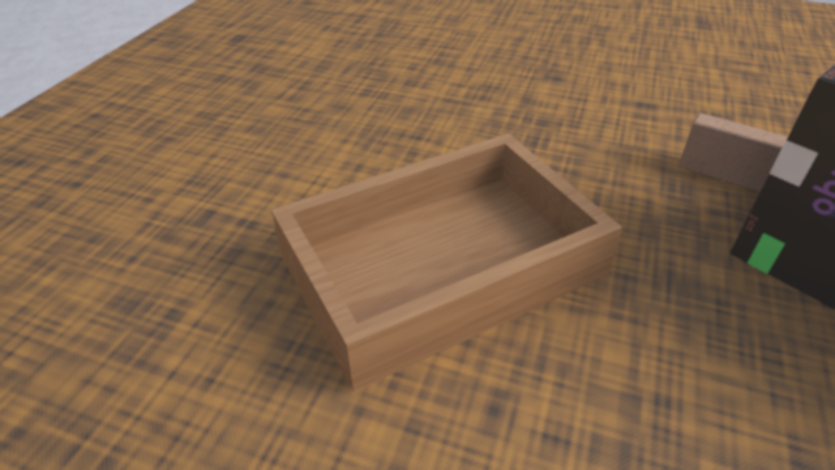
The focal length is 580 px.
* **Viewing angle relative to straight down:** 47°
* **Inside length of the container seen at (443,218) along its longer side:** 119 millimeters
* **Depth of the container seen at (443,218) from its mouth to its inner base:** 24 millimeters
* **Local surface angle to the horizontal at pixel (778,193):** 90°
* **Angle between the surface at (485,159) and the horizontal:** 90°
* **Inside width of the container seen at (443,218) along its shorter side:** 73 millimeters
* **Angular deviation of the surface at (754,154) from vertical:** 0°
